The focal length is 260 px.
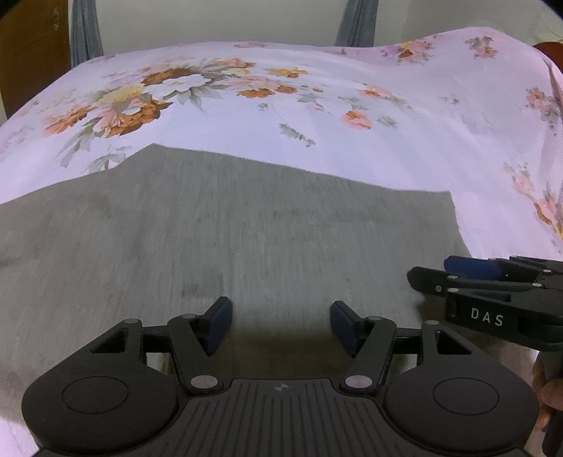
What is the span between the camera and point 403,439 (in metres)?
0.039

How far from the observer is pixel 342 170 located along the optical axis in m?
0.280

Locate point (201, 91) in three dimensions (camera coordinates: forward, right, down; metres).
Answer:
(0.387, -0.139, -0.261)

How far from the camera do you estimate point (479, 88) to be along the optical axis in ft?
1.500

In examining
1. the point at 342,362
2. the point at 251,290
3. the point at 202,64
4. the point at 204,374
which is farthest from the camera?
the point at 202,64

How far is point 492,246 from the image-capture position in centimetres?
23.9

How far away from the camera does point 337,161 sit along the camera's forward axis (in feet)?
0.949

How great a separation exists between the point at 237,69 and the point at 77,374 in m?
0.633

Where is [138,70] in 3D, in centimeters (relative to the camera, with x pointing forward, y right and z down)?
(51.4, -38.1, -45.9)

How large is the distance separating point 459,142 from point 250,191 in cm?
45.1

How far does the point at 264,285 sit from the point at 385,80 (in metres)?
0.714

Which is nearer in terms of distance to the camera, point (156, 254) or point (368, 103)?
point (156, 254)

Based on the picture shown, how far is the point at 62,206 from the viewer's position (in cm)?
18.4

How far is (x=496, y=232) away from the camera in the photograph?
10.13 inches

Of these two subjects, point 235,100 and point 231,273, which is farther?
point 235,100

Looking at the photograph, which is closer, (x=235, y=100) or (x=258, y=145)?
(x=258, y=145)

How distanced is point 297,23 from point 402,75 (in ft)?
3.980

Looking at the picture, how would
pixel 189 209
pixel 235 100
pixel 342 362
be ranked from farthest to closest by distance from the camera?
pixel 235 100, pixel 189 209, pixel 342 362

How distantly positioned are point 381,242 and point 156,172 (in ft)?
0.686

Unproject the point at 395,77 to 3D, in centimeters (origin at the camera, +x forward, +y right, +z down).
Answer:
(62.1, 34.2, -49.7)

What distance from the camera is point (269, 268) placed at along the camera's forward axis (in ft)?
0.588

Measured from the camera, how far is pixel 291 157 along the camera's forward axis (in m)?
0.281
